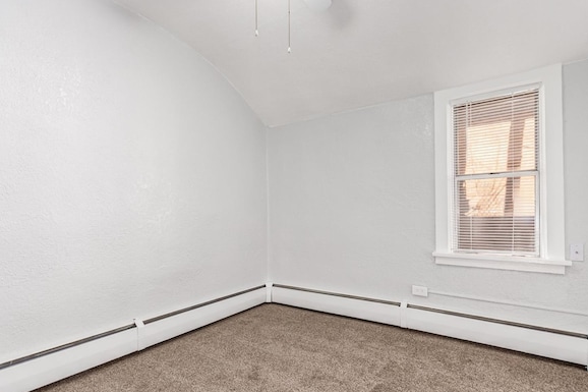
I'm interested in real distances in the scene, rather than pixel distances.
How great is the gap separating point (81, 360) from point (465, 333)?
9.79 feet

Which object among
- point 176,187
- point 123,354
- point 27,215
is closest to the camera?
point 27,215

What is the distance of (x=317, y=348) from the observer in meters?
2.64

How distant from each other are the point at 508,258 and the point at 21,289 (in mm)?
3553

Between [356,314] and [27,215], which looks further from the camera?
[356,314]

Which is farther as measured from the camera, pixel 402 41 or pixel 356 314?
pixel 356 314

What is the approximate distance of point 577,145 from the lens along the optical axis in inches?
96.9

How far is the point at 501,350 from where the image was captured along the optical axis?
2.58 m

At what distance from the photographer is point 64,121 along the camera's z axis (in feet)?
7.59

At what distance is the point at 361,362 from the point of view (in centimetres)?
238

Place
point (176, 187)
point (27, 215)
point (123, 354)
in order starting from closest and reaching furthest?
point (27, 215) → point (123, 354) → point (176, 187)

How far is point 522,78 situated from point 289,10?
6.43 ft

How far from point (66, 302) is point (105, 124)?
52.6 inches

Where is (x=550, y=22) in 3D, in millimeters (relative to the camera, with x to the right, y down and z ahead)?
(1761, -1184, 2263)

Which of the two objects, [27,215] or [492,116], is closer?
[27,215]

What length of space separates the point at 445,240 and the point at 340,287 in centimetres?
123

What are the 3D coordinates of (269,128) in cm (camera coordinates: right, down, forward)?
(-32, -86, 421)

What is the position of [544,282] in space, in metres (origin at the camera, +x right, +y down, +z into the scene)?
(1.97, 0.68, 2.56)

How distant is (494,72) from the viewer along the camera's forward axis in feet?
8.98

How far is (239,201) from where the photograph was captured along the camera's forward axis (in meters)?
3.76

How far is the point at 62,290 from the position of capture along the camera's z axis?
2265 millimetres

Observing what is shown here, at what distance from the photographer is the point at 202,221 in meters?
3.30

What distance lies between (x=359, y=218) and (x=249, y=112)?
1822 mm
